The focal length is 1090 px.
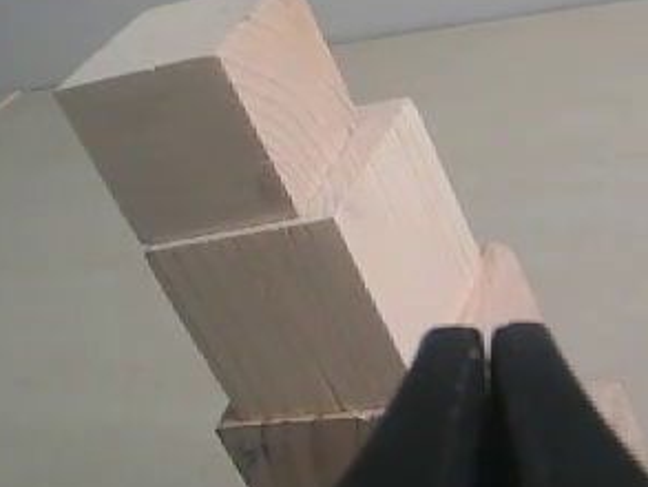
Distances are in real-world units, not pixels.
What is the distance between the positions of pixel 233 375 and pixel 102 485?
0.927 feet

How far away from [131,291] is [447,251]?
418 millimetres

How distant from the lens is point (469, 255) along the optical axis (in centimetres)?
26.3

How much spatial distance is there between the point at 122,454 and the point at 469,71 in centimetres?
32.8

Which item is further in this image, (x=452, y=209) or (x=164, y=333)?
(x=164, y=333)

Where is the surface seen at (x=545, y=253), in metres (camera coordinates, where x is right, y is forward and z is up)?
(0.103, 0.506, -0.005)

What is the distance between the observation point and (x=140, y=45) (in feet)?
0.727

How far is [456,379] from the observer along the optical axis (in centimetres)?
10.3

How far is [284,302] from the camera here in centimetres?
23.1

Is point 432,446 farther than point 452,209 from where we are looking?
No

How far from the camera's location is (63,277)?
0.696 metres

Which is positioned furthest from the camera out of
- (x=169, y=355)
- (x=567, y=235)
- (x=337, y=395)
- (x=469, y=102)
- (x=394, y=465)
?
(x=469, y=102)

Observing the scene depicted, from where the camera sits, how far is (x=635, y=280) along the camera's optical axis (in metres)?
0.463

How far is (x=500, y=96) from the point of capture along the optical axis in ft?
2.153

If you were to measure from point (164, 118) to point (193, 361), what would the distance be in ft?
1.171

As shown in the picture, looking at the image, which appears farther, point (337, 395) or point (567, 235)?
point (567, 235)

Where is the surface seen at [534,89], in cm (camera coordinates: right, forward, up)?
(12.6, 64.7, 9.2)

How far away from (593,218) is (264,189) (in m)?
0.327

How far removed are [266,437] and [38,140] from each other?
70.8cm

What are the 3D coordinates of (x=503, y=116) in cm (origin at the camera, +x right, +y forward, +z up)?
(10.5, 63.4, 7.4)

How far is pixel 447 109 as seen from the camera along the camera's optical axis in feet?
2.203

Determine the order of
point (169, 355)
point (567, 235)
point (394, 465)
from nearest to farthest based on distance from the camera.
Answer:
point (394, 465) < point (567, 235) < point (169, 355)

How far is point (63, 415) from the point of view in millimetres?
571
